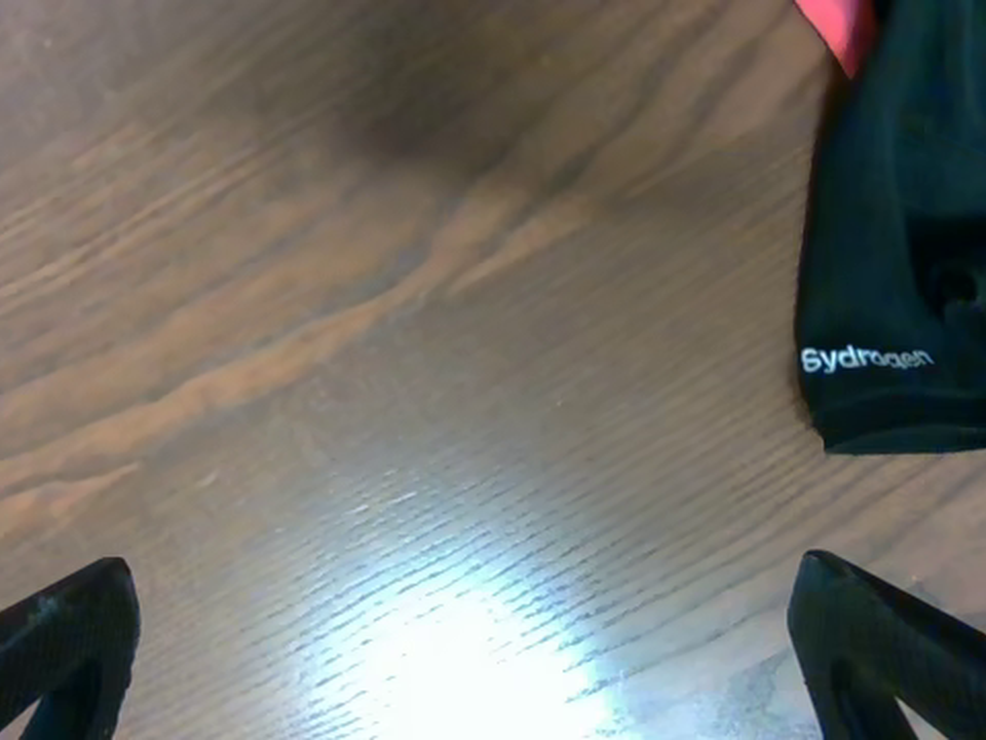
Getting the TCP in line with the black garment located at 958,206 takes 179 millimetres to the right and 25 millimetres up.
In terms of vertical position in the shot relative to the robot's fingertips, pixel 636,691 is further down.
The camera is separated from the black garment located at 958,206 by 238 millimetres.
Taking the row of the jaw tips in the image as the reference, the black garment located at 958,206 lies above it.
